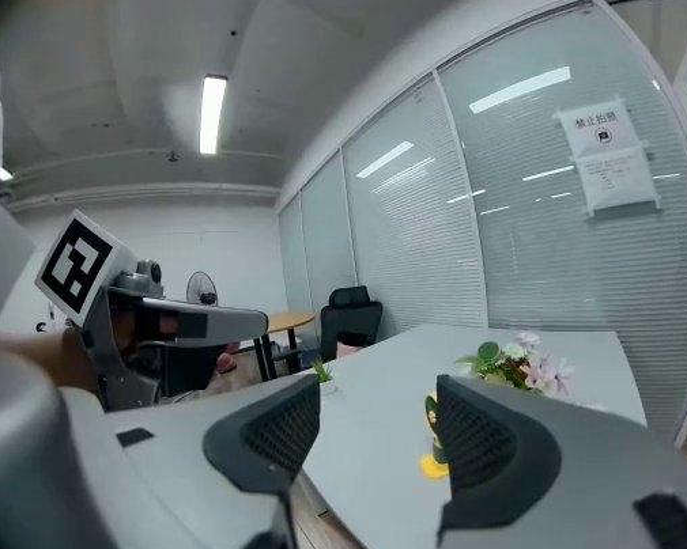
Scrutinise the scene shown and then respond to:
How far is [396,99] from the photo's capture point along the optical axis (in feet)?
4.007

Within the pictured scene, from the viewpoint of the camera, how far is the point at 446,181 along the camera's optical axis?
3.321 feet

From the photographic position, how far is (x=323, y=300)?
2412 mm

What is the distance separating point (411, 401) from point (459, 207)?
971 millimetres

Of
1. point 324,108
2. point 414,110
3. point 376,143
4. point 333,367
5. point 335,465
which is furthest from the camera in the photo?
point 324,108

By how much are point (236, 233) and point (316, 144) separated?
204.0 centimetres

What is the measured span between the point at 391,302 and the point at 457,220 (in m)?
0.748

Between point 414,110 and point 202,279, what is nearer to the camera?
point 414,110

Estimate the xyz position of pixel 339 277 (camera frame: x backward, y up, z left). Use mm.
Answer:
(-2057, -34, 42)

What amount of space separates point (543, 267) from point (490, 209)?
374 mm

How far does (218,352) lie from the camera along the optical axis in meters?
0.171

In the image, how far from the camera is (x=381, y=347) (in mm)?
939

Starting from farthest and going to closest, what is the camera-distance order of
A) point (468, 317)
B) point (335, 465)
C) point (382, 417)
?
point (468, 317)
point (382, 417)
point (335, 465)

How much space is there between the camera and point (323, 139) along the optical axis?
2121 millimetres

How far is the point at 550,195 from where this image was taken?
583 mm

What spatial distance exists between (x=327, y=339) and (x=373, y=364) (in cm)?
81.2

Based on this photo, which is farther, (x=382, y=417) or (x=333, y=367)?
(x=333, y=367)

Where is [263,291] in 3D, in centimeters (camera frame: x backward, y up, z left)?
(-344.6, -28.5, 137.1)

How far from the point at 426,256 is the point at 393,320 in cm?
55.2

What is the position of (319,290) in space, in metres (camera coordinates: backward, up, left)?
(-2.478, -0.187, 0.296)

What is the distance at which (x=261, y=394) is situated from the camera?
0.071 meters

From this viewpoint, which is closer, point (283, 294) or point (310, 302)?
point (310, 302)

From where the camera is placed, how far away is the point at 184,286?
2896mm
